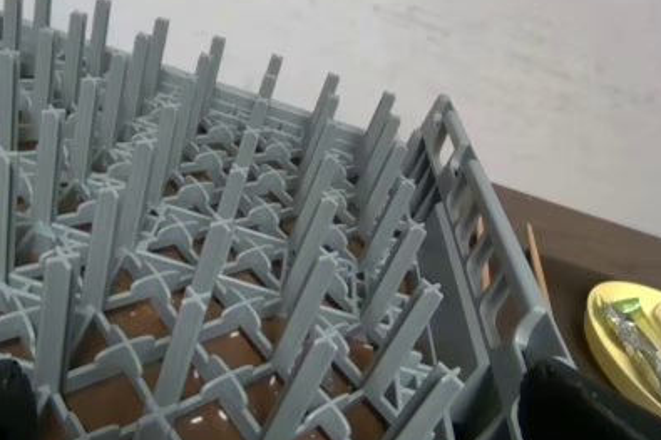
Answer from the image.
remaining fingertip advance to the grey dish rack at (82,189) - 26.8 cm
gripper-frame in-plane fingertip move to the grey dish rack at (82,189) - 12.9 cm to the left, 8.8 cm down
